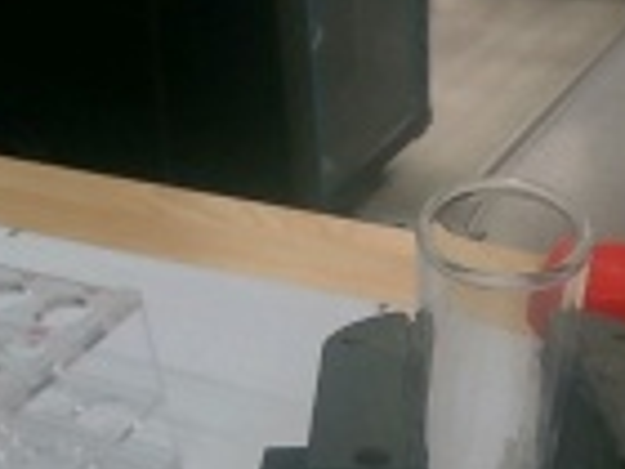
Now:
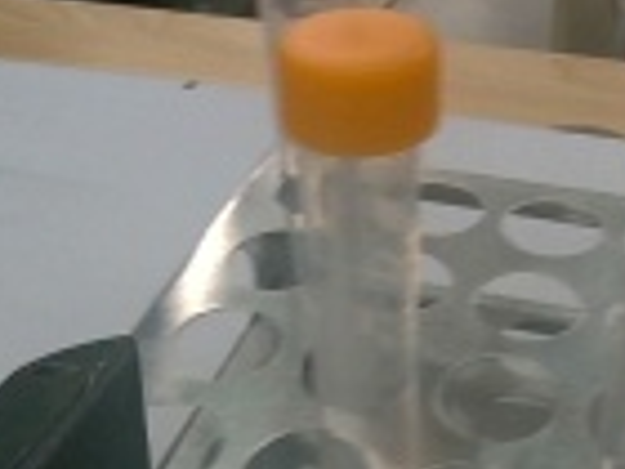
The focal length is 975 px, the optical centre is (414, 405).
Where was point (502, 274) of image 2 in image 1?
out of view
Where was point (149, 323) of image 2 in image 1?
out of view
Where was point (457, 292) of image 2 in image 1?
out of view
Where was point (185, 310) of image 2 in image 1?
out of view
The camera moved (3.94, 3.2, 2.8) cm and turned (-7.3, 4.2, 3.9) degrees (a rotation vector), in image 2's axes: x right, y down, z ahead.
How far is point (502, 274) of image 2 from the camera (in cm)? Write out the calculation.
Match in image 1: out of view, so can't triangulate
Depth ≈ 17.4 cm
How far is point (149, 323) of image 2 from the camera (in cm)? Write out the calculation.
Match in image 1: out of view, so can't triangulate
Depth ≈ 16.8 cm
